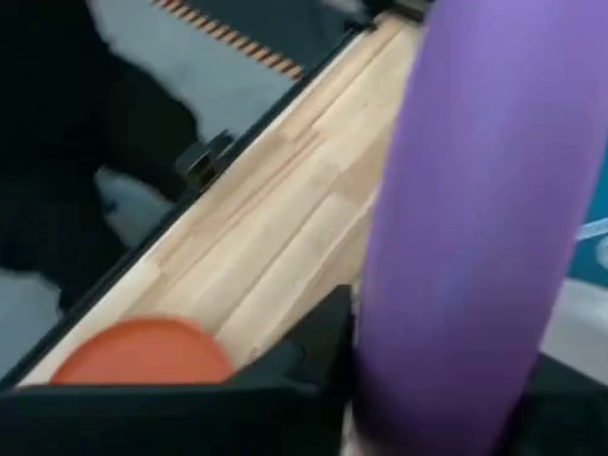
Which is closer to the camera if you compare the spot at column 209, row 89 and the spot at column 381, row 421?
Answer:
The spot at column 381, row 421
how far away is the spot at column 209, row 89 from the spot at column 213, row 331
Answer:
Around 1.490 m
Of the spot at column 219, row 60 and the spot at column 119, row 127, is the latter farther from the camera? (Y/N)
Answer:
N
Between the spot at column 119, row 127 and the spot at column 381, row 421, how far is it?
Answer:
Around 0.878 m
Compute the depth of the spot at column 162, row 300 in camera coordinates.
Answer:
Around 0.486 m
